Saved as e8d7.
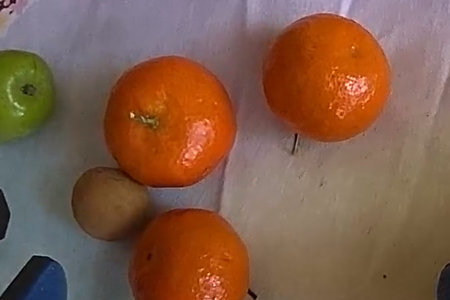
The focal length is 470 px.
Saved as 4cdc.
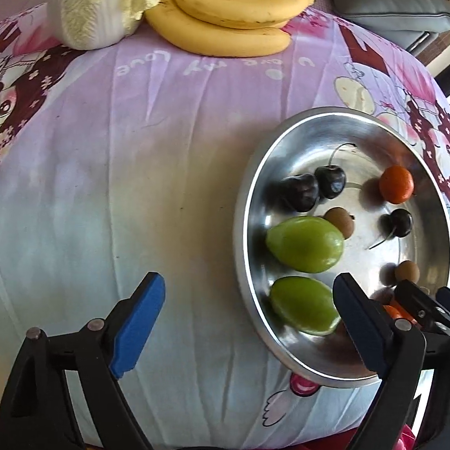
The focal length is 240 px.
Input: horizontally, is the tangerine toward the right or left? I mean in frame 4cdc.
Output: Right.
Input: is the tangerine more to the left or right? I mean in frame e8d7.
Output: Right.
